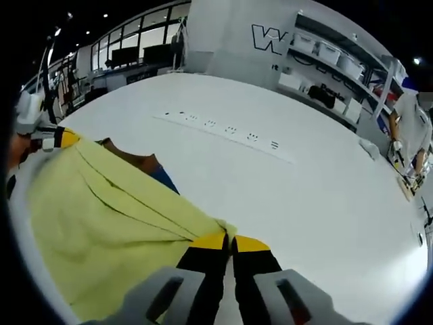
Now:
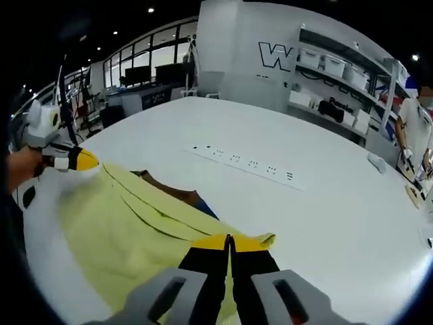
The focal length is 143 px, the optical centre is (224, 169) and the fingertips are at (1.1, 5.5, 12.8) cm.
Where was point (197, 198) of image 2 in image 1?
[155, 163]
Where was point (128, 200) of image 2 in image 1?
[85, 172]
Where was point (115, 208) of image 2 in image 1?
[71, 182]
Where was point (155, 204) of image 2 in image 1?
[108, 173]
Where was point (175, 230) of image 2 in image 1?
[121, 203]
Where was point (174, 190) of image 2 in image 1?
[133, 157]
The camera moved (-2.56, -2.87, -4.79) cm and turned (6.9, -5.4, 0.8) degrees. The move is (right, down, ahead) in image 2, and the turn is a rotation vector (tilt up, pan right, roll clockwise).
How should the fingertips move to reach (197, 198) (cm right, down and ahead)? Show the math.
In image 1: (155, 163)
Lens distortion: too large to triangulate
Depth by eye ≈ 20.5 cm
Right of the camera = (x − centre x) × depth ÷ focal length = (197 − 224) × 20.5 ÷ 143 = -3.9 cm
Down from the camera = (y − centre y) × depth ÷ focal length = (198 − 169) × 20.5 ÷ 143 = 4.2 cm
From the fingertips = (right, down, depth) − fingertips = (-3.9, 4.2, 20.5) − (1.1, 5.5, 12.8) = (-5.0, -1.3, 7.7) cm
Would closing now pinch that exact spot? no
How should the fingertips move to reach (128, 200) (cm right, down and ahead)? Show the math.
In image 1: (85, 172)
Lens distortion: too large to triangulate
Depth by eye ≈ 19.1 cm
Right of the camera ≈ -15.6 cm
Down from the camera ≈ 5.0 cm
From the fingertips = (right, down, depth) − fingertips = (-15.6, 5.0, 19.1) − (1.1, 5.5, 12.8) = (-16.7, -0.5, 6.3) cm
Would closing now pinch that exact spot? no
